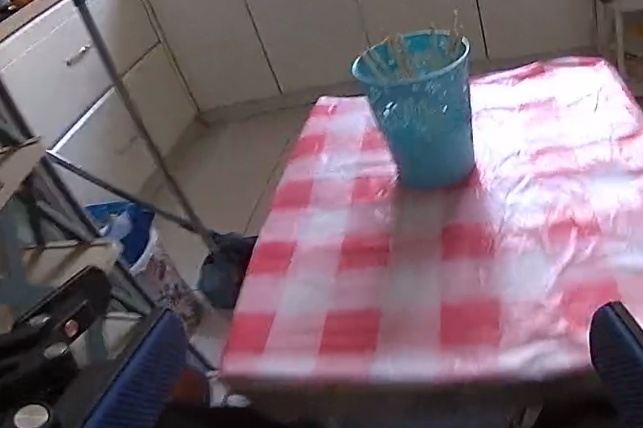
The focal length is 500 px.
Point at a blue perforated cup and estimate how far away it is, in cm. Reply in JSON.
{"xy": [422, 111], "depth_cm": 53.3}
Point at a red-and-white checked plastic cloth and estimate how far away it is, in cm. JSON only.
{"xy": [372, 282], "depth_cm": 50.9}
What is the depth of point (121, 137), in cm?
144.1
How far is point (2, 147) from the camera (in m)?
0.471
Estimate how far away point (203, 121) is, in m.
1.896
